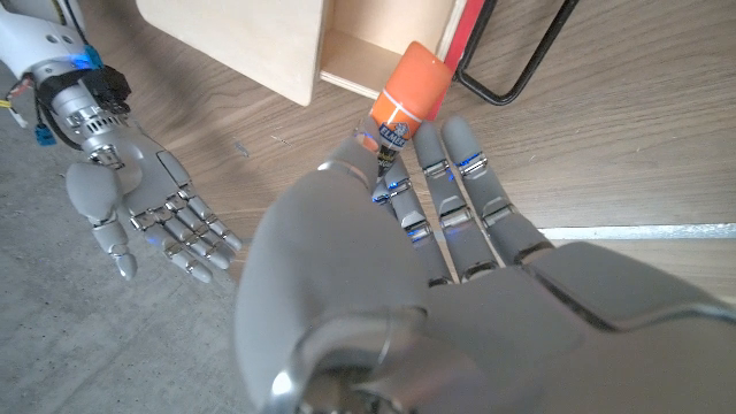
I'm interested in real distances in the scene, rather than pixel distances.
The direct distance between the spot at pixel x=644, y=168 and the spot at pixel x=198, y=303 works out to 101.4 cm.
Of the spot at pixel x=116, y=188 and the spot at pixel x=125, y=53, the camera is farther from the spot at pixel x=125, y=53.
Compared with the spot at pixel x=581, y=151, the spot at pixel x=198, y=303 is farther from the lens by 54.4 cm.
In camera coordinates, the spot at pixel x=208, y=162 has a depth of 52.3 cm.
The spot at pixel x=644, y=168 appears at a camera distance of 24.4 cm.
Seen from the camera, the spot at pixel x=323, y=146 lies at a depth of 37.7 cm.
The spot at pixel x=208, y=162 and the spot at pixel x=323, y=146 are 30.0 cm apart.
